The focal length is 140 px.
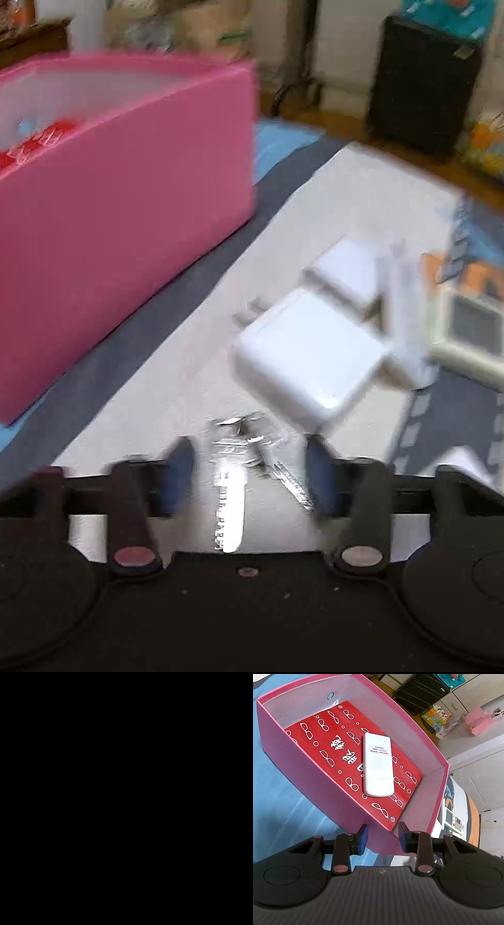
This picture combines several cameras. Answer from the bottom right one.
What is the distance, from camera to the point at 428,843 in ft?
0.279

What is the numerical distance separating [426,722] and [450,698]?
43.0 centimetres

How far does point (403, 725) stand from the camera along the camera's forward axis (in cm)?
24.9

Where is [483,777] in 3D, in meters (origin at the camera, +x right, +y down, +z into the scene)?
(1.067, -0.219, 1.174)

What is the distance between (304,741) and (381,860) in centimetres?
23.3

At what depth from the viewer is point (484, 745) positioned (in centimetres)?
93.5

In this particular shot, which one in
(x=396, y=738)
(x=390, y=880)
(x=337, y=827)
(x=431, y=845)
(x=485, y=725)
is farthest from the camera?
(x=485, y=725)

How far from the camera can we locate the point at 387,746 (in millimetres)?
267

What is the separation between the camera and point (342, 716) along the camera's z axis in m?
0.241

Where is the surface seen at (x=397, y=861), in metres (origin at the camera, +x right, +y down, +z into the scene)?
(0.035, 0.114, 0.249)

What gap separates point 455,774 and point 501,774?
0.520m

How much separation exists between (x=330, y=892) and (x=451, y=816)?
432 mm

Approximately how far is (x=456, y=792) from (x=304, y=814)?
1.691 feet

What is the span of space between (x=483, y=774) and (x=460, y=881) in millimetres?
1530

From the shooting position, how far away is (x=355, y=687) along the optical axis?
22.4cm

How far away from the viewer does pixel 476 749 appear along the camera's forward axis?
1011mm

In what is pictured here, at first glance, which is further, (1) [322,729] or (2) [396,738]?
(2) [396,738]

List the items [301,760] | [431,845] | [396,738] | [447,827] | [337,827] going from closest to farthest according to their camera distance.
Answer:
[431,845], [301,760], [337,827], [396,738], [447,827]

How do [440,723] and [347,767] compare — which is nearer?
[347,767]

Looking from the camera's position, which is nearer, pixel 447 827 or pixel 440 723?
pixel 447 827

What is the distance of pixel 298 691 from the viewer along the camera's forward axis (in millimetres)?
145

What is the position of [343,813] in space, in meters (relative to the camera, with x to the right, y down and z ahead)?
(-0.040, 0.016, 0.161)

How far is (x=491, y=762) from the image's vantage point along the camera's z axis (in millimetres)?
1012
